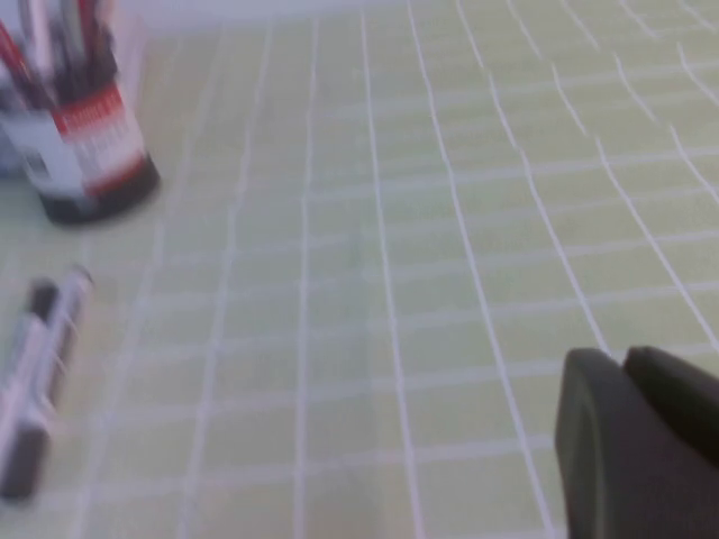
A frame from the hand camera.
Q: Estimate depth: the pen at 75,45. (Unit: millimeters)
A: 416 mm
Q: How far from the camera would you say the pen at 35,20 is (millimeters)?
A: 401 mm
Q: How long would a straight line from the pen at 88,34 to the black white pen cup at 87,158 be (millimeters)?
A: 76 mm
